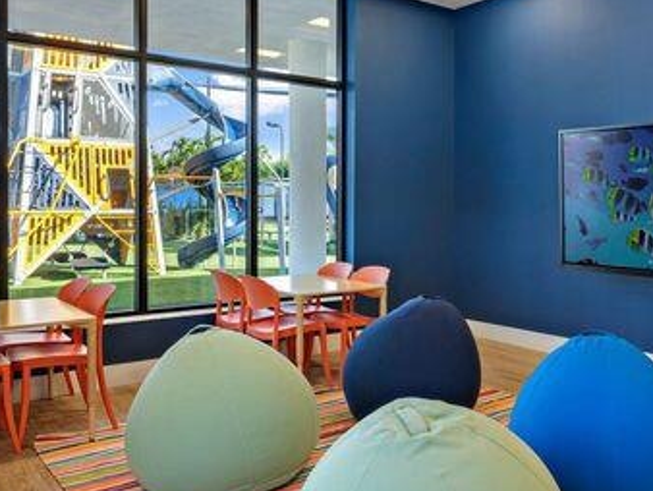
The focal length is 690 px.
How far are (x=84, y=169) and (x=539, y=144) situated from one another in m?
3.70

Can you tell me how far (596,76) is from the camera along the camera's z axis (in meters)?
5.47

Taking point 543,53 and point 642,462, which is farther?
point 543,53

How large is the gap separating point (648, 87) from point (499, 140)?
5.24 ft

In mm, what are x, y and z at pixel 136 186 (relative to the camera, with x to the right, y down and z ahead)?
(-1411, -452, 5583)

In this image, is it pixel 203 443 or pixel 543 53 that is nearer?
pixel 203 443

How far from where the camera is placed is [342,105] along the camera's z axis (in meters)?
6.53

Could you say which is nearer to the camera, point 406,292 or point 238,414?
point 238,414

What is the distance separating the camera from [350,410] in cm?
416

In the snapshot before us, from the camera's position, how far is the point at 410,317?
12.9ft

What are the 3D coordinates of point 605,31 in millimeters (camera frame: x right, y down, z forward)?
(2282, -1753, 5366)

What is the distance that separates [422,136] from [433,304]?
3.13 meters

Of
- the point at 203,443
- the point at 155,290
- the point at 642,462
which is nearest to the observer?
the point at 642,462

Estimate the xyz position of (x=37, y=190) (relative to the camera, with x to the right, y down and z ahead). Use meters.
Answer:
(-2.00, -0.39, 5.32)

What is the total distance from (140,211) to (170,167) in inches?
17.2

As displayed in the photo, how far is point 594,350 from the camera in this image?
2737 mm

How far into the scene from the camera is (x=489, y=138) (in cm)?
650

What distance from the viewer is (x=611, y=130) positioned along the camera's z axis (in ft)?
14.9

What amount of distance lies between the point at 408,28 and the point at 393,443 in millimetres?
5328

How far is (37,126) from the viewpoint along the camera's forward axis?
5297mm

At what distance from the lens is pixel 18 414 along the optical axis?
4708 mm

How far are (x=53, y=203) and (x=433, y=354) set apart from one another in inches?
121

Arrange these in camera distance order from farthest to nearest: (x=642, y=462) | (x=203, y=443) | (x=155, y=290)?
(x=155, y=290), (x=203, y=443), (x=642, y=462)
